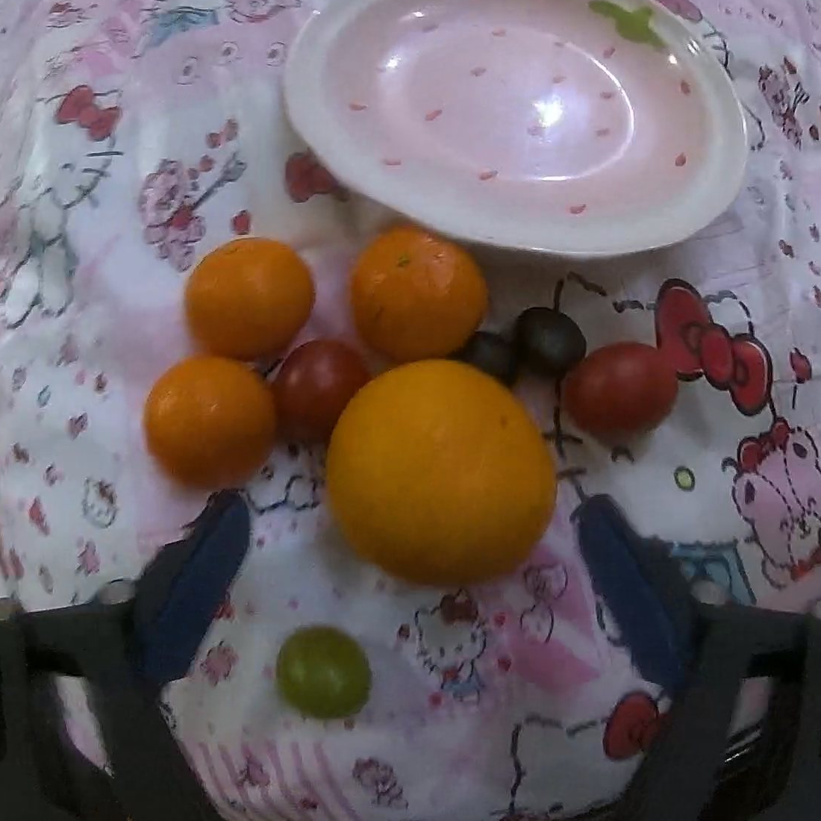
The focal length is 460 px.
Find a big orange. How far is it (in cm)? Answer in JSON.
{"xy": [440, 470], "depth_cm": 10.3}
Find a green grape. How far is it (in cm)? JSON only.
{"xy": [323, 672], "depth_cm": 11.1}
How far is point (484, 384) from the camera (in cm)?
12.0
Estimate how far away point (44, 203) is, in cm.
14.8
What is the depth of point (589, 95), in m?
0.173
